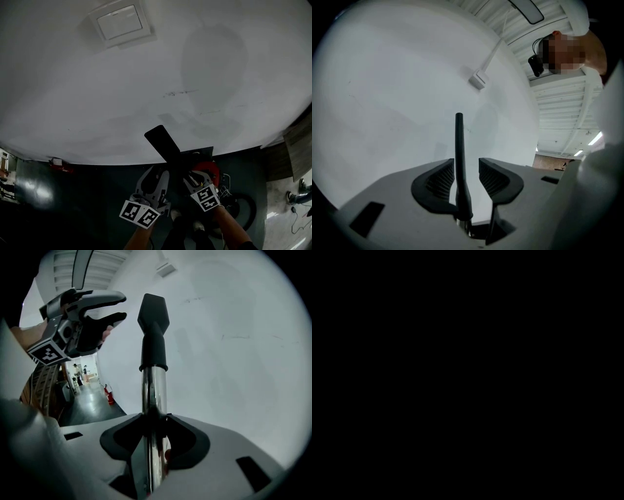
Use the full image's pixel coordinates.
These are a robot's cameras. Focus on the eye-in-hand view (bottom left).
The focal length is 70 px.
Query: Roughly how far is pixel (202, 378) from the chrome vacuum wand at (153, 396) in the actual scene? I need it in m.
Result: About 0.219 metres.
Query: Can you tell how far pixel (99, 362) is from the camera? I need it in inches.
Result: About 76.2 inches.
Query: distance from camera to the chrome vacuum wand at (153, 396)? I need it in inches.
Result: About 3.7 inches.
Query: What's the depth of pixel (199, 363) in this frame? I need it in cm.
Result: About 23.1 centimetres.
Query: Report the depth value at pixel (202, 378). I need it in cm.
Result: About 23.4 centimetres.
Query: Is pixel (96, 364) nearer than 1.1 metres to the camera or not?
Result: No.
